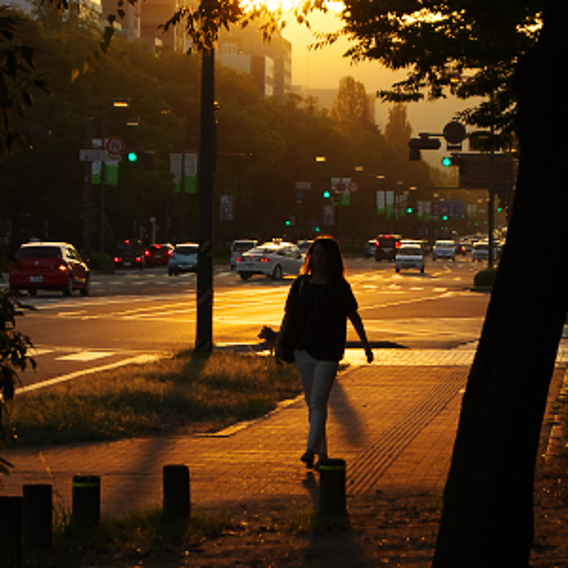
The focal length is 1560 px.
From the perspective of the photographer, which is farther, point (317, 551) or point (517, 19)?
point (517, 19)

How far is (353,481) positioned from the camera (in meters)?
11.9

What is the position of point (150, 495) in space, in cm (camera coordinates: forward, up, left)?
(1126, -151, 95)

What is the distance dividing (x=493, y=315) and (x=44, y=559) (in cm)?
295

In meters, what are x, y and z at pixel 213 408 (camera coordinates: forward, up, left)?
(16.70, -1.32, 0.75)

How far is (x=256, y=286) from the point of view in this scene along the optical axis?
6192cm

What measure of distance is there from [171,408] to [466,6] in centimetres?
521

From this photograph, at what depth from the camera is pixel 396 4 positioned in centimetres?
1673

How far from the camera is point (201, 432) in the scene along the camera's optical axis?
15.1 m

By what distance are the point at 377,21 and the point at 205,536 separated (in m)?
9.30

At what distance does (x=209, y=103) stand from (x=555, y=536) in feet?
52.6

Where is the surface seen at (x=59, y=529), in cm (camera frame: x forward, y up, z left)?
(958, -149, 136)

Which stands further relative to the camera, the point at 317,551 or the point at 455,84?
the point at 455,84

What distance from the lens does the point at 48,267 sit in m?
49.3

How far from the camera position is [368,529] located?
31.1ft

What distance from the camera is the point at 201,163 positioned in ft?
78.8

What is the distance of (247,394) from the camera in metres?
18.3

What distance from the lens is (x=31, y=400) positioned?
17.2 m

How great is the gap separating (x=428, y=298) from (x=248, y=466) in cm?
3868

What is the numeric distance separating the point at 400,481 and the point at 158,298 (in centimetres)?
3634

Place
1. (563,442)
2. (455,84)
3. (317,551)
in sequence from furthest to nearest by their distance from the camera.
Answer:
(455,84)
(563,442)
(317,551)

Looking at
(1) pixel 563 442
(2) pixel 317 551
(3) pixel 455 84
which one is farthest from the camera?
(3) pixel 455 84
